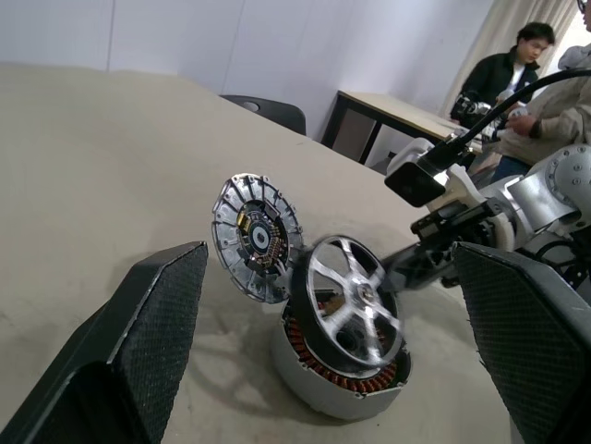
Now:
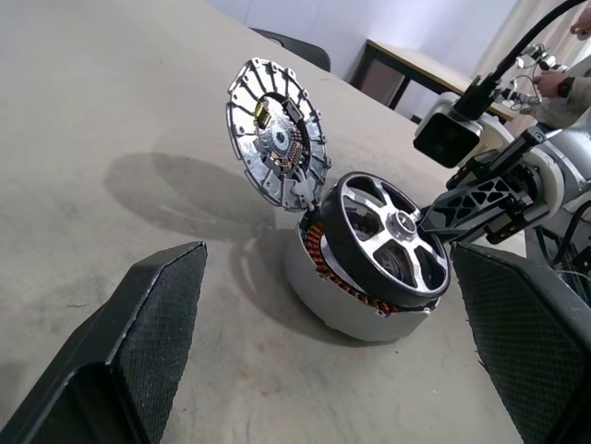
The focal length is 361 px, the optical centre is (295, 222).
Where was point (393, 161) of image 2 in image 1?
[368, 222]
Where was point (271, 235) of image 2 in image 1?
[259, 323]
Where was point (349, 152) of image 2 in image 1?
[326, 219]
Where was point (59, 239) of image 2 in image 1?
hidden
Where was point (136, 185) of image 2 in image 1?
hidden
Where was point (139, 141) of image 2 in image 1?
[134, 241]
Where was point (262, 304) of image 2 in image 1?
[254, 394]
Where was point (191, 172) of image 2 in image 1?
hidden
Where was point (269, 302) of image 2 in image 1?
[260, 391]
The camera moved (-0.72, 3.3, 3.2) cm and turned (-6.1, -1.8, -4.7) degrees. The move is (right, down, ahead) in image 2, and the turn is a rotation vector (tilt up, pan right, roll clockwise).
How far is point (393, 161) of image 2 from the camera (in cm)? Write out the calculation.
In image 1: (368, 222)
Lens distortion: small
With the camera's turn undone = (368, 222) rotated by (6.1, 1.8, 4.7) degrees = (382, 190)
Shift in y = 190 - 161 = 29 px
Pixels from centre = 190 - 222 = -32 px
Depth = (focal length × move down - pixels from centre × move ahead) / shift = (361 × 3.3 - (-32) × 3.2) / 29 = (1191.3 - (-102.4)) / 29 = 1293.7 / 29 = 44.6 cm
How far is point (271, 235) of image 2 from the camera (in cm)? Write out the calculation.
In image 1: (259, 323)
Lens distortion: small
With the camera's turn undone = (259, 323) rotated by (6.1, 1.8, 4.7) degrees = (265, 280)
Shift in y = 280 - 235 = 45 px
Pixels from centre = 280 - 222 = 58 px
Depth = (focal length × move down - pixels from centre × move ahead) / shift = (361 × 3.3 - 58 × 3.2) / 45 = (1191.3 - 185.6) / 45 = 1005.7 / 45 = 22.3 cm
